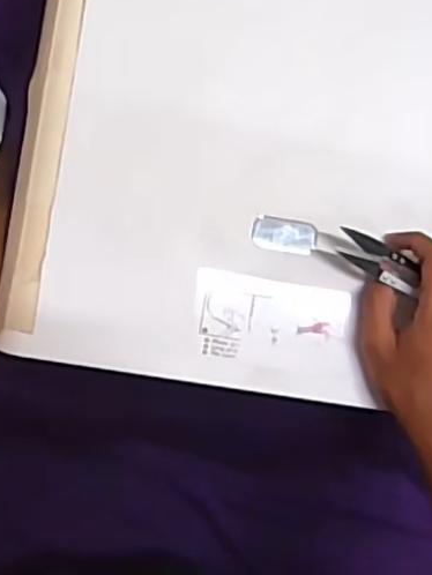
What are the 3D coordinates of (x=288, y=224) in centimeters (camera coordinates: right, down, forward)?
(5.4, -4.8, 54.3)

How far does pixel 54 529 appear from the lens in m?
0.67

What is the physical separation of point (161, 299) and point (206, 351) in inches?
2.04

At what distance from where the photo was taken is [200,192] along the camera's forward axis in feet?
1.76

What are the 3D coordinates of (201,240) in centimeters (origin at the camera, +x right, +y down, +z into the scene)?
(-1.1, -3.5, 53.7)

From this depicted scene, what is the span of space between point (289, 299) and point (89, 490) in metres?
0.29

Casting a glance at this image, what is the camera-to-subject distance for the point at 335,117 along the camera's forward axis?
1.844ft

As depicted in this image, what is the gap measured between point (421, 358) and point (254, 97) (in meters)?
0.23

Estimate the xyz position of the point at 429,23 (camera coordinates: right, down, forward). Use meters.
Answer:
(0.169, -0.210, 0.570)

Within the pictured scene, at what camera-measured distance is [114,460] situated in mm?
685

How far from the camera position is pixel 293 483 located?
0.69 metres

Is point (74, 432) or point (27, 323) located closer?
point (27, 323)

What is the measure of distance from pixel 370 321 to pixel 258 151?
153mm

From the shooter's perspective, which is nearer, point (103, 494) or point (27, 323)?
point (27, 323)

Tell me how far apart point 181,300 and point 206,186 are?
8.8cm

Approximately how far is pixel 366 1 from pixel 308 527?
0.47 metres

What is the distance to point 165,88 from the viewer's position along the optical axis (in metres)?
0.53

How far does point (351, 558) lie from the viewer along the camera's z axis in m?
0.67

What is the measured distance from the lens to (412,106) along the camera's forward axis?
1.858 ft

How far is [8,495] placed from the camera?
656 millimetres
